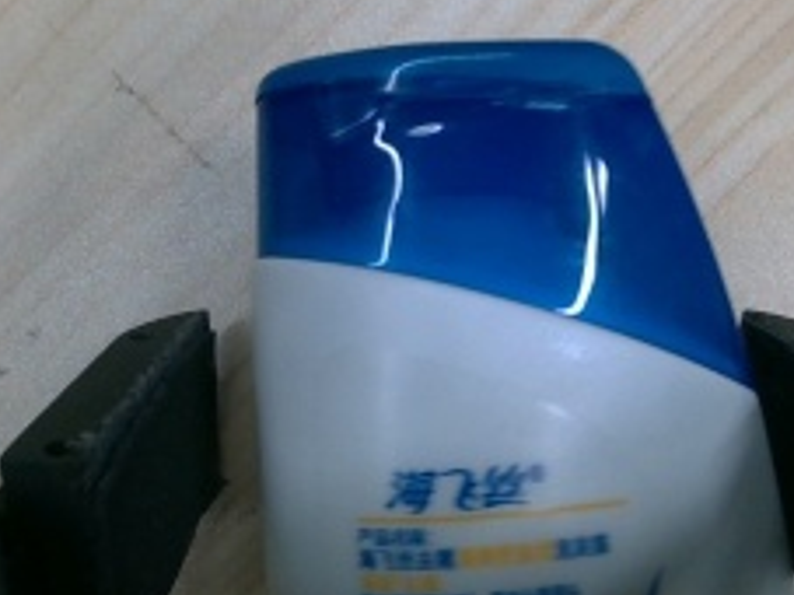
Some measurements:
Q: When a scanner sweeps this picture from top to bottom, does it reach the blue cap at pixel (x=470, y=166) earlier than the bottle at pixel (x=533, y=572)?
A: Yes.
Q: Does the left side of the frame lie nearer to the bottle at pixel (x=533, y=572) than the right side does?
A: No.
Q: If the photo is cropped starting at the upper edge, would the blue cap at pixel (x=470, y=166) be removed before the bottle at pixel (x=533, y=572)?
A: Yes.
